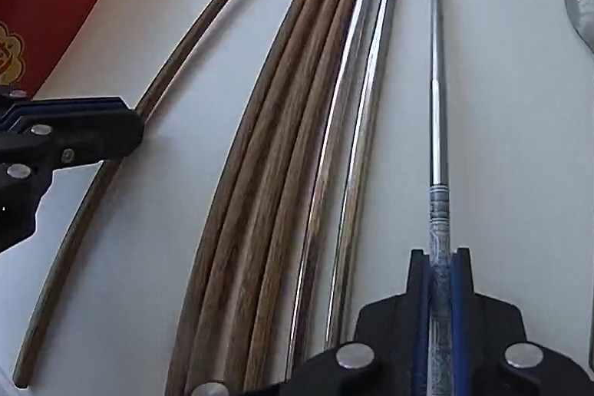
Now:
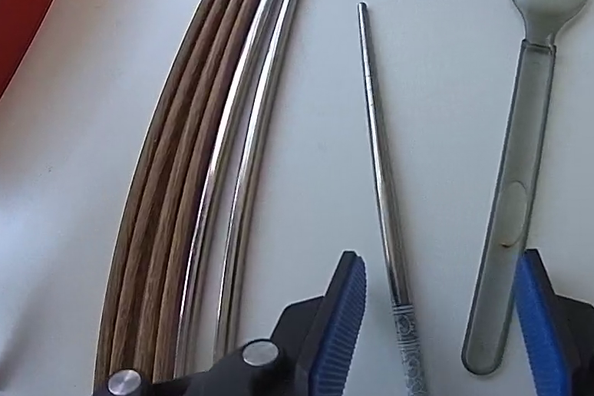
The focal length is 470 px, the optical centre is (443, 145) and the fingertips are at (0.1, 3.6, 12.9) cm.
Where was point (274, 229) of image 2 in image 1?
[384, 223]
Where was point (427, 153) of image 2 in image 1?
[513, 167]
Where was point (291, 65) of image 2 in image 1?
[392, 62]
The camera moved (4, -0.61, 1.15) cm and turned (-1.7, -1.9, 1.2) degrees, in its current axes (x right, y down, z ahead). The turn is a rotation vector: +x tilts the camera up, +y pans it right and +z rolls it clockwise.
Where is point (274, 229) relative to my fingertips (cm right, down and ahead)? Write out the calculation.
Match in image 1: (384, 223)
Lens distortion: too large to triangulate
Estimated depth ~ 14.1 cm
Right of the camera ~ -5.4 cm
Down from the camera ~ 2.7 cm
From the fingertips = (right, down, depth) - fingertips = (-5.4, 2.7, 14.1) - (0.1, 3.6, 12.9) = (-5.5, -0.9, 1.2) cm
Between the fingers? no
